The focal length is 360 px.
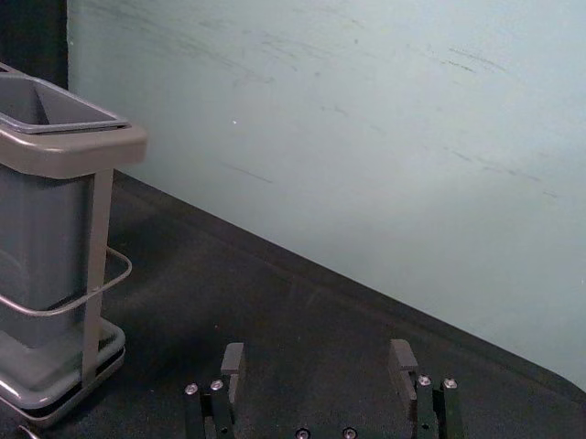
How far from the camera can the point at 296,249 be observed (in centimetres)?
78.2

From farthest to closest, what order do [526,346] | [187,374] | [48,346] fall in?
[526,346] > [187,374] > [48,346]

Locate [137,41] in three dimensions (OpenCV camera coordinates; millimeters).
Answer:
(-313, -363, 724)

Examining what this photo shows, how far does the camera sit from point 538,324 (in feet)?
2.20

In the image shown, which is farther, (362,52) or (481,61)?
(362,52)

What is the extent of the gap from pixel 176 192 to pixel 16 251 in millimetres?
695

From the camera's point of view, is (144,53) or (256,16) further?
(144,53)

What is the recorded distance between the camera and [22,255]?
0.15 metres

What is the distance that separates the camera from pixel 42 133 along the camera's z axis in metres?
0.13

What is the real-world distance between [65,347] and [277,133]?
22.05 inches

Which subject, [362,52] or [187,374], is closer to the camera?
[187,374]

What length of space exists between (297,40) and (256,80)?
0.10m

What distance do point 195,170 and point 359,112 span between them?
0.37 m

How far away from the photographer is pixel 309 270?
408 mm

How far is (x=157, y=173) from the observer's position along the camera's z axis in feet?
2.71

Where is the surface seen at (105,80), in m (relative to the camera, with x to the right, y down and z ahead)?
(-0.407, -0.305, 0.781)

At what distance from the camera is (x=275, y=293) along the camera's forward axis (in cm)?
35.9

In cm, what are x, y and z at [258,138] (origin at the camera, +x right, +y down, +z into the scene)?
(-6.7, -16.3, 71.7)

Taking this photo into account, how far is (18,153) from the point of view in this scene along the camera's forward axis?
0.12m

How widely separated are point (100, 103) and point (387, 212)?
0.67m

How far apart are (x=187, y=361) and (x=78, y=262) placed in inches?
5.03

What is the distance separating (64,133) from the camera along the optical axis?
0.14 m

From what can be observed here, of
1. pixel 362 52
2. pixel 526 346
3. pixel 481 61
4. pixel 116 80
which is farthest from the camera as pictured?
pixel 116 80
